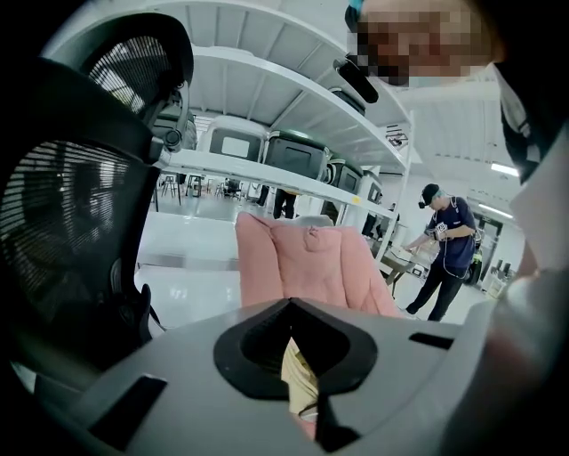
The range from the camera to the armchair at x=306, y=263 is 46.6 centimeters.
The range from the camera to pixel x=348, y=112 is 46.7 centimeters.
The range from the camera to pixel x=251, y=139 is 55.2 centimeters.
